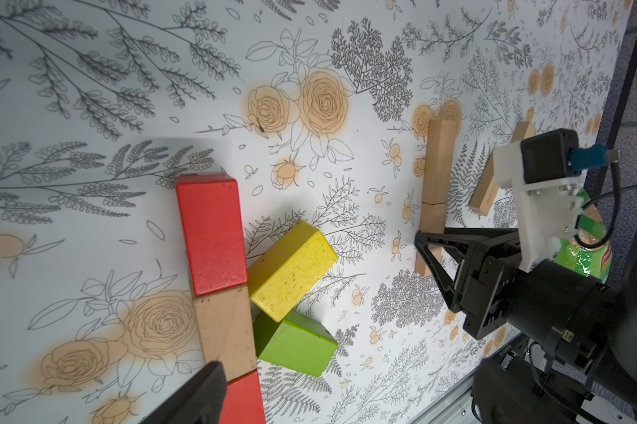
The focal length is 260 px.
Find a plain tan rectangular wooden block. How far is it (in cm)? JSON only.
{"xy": [221, 308], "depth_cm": 14.8}
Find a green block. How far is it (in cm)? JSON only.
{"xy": [295, 343], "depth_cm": 18.3}
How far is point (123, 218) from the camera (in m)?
0.137
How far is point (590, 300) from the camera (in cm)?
17.5
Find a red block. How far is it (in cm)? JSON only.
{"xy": [206, 192], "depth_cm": 13.1}
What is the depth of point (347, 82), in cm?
19.1
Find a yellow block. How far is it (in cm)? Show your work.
Position in the image: (292, 265)
Edges: (268, 249), (310, 289)
Apparent size = sqrt((310 - 268)^2 + (289 - 249)^2) = 58 px
True size ≈ 3.9 cm
Distance from the camera = focal length * true size / apparent size = 260 * 3.9 / 58 = 17.5 cm
